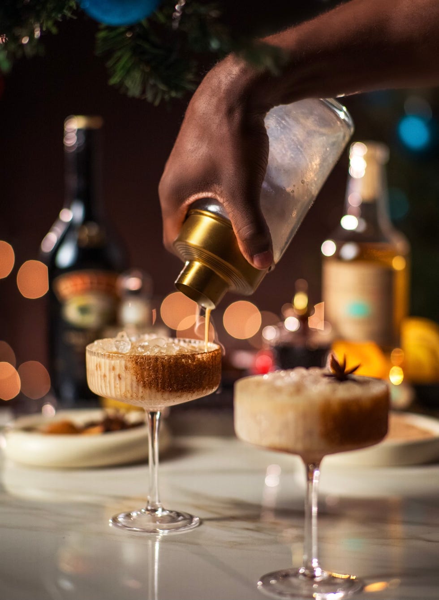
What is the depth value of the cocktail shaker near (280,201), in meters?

About 0.883 meters

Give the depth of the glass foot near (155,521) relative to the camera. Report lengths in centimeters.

About 90.6 centimeters

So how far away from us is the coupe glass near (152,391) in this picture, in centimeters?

About 85.4 centimeters

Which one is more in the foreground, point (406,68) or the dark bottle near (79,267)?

Point (406,68)

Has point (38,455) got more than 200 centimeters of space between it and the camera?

No

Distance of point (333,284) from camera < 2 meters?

Yes

